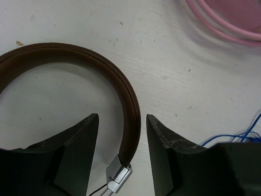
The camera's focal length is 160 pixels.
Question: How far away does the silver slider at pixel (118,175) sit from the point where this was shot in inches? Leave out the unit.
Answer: 5.9

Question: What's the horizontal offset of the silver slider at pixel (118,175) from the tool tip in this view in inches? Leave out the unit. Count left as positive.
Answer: +0.1

